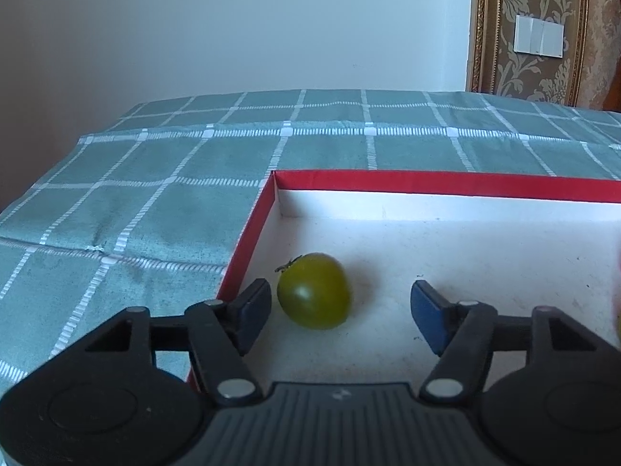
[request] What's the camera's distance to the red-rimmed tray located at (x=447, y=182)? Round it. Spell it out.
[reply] twenty-three centimetres
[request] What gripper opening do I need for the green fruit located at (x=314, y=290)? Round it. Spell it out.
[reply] three centimetres
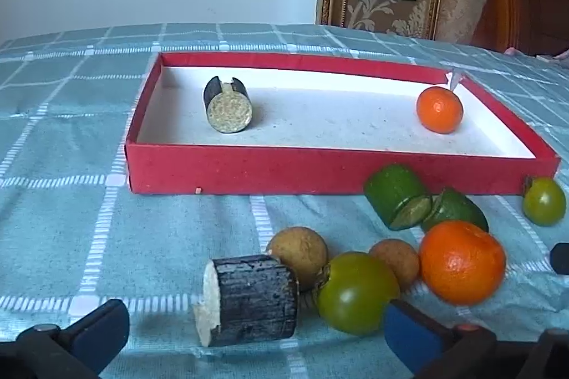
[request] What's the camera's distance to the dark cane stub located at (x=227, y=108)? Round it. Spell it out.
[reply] thirty centimetres
